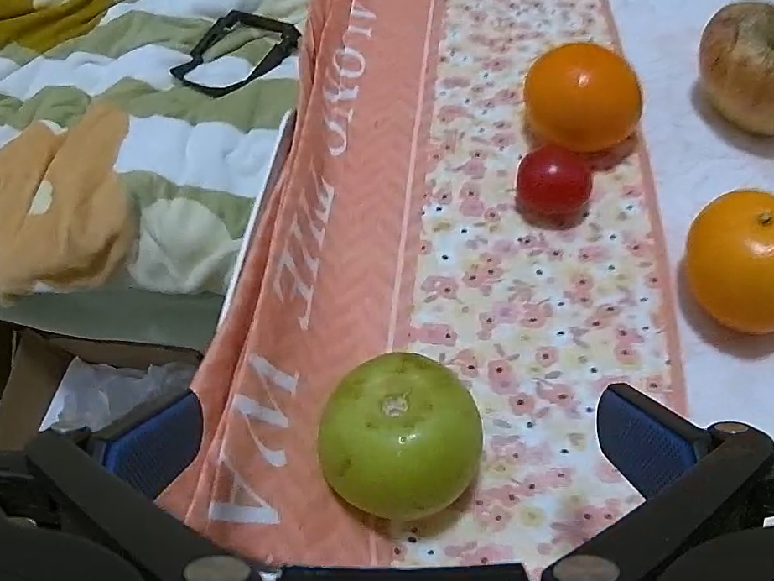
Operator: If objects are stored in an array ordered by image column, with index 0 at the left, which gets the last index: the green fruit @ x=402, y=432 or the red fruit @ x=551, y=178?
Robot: the red fruit
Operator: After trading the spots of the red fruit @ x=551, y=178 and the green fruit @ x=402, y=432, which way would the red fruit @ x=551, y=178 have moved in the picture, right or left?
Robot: left
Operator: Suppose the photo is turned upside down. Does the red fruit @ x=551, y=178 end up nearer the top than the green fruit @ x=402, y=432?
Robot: no
